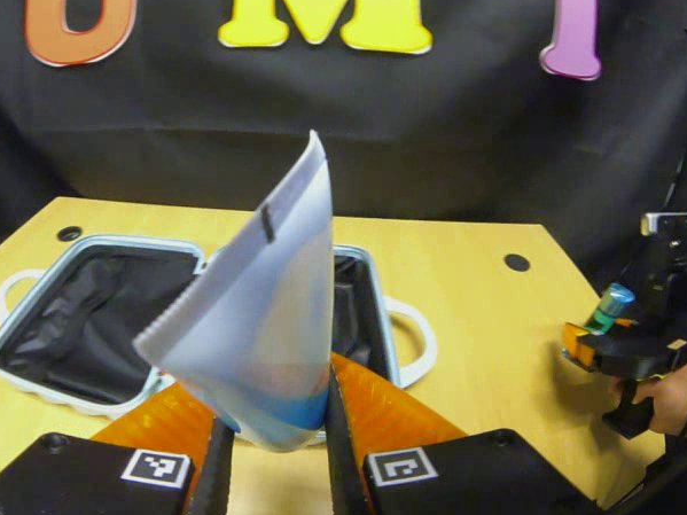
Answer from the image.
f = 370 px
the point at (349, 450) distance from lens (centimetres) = 8.6
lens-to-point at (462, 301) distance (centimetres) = 50.8
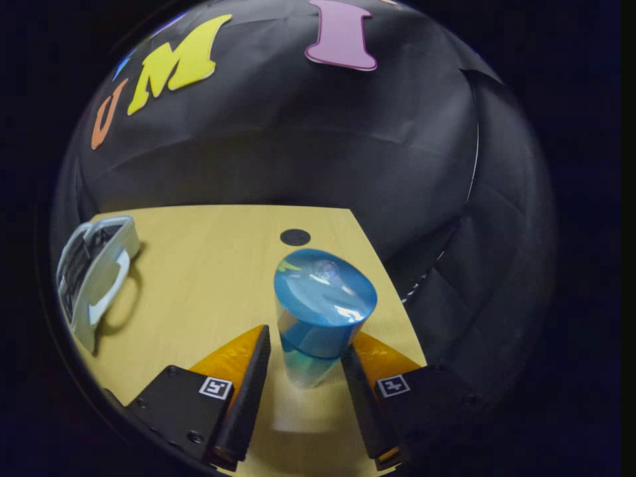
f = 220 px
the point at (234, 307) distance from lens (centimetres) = 25.1
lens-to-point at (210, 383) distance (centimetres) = 6.4
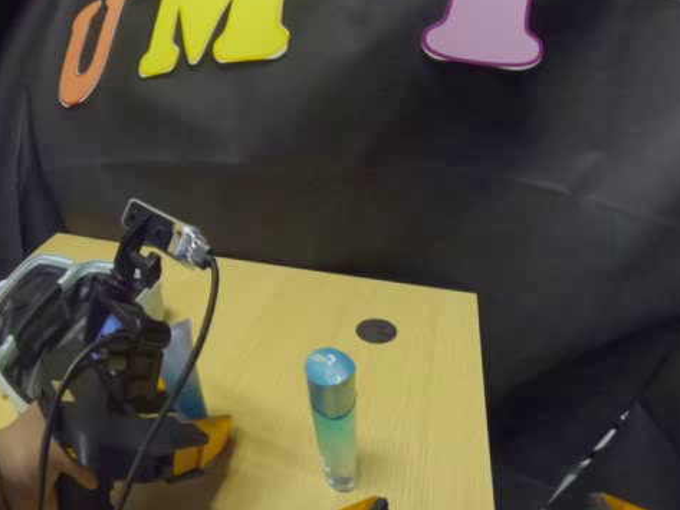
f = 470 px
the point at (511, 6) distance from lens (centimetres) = 56.1
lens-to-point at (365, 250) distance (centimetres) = 78.2
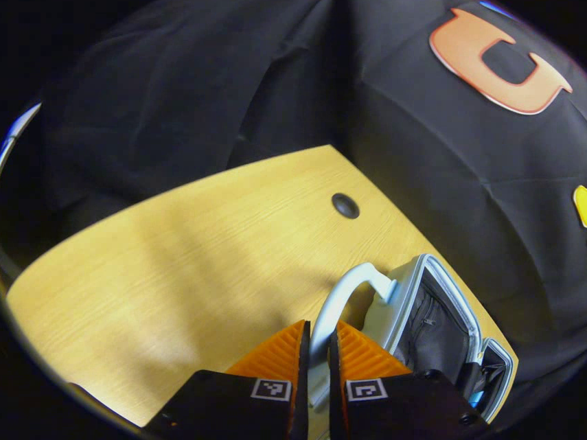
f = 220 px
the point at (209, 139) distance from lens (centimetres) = 44.1
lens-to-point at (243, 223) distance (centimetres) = 21.5
